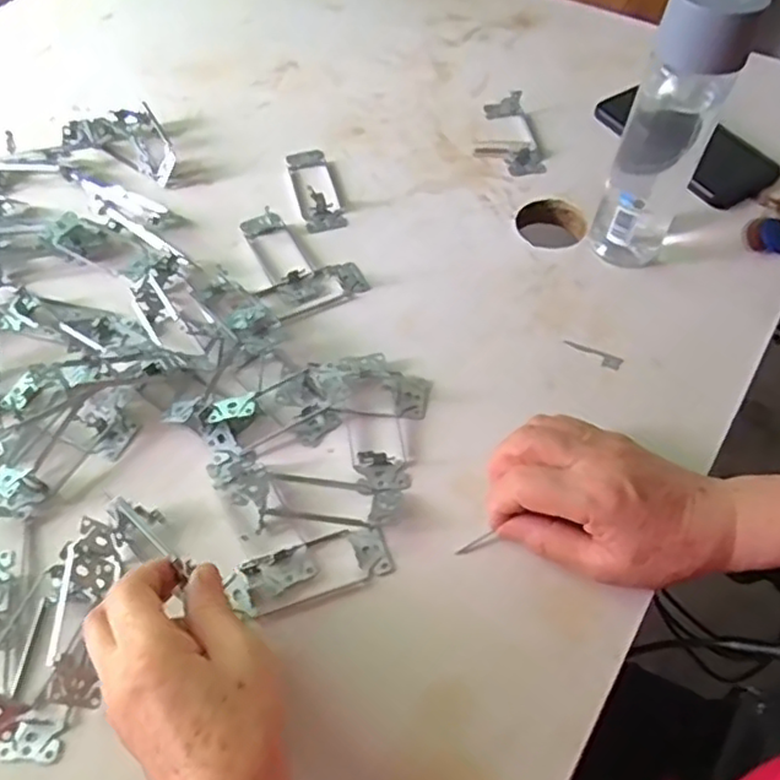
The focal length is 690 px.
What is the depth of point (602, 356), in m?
0.51
